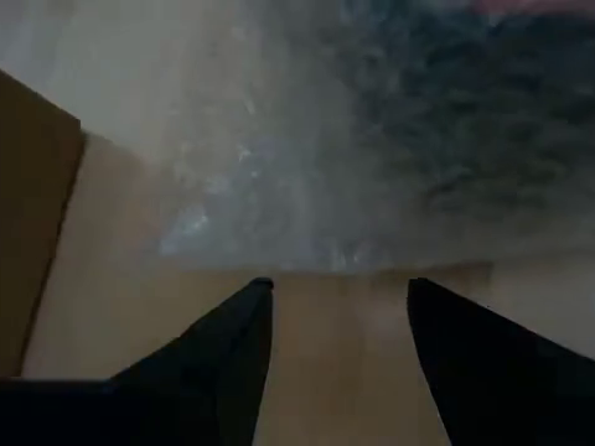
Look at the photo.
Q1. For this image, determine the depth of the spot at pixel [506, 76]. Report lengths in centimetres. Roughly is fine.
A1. Somewhere near 17 cm.

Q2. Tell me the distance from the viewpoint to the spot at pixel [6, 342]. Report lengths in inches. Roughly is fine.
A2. 7 in or so.

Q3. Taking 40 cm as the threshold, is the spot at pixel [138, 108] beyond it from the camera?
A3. No

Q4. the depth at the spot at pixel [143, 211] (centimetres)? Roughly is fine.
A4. Roughly 20 cm.

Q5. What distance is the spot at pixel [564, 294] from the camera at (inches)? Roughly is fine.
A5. Looks like 5 in.

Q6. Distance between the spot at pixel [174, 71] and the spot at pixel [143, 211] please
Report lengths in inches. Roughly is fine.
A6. It's about 3 in.

